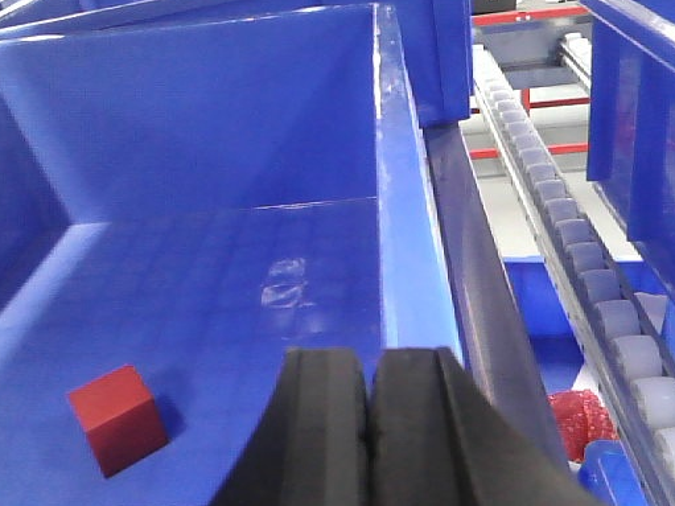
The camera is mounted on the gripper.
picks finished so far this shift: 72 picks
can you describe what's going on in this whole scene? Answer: a dark gripper is reaching in over a big blue bin with a red cube lying on its floor. to the right there's a metal strip and a track of pale rollers, with something red and textured down beside it. more blue bins and some red bars show up in the background.
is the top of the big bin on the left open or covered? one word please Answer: open
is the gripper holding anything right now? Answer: no, the gripper doesn't seem to be holding anything.
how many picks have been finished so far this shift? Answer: 72 picks
Along the viewing direction, how far away is the blue crate at 399,184? No need to be exact. Answer: The depth is 0.23 m.
What's the distance between the blue crate at 399,184 and the roller track at 603,303? No need to be exact. Answer: About 0.25 m apart.
